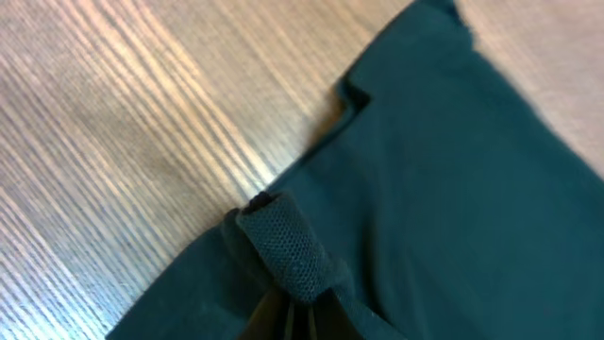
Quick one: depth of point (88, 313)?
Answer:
6.0 inches
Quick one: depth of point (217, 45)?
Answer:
7.3 inches
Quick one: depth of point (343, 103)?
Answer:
8.0 inches
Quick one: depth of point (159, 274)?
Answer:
6.4 inches
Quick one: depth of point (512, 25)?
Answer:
10.0 inches
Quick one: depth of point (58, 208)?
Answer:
6.1 inches
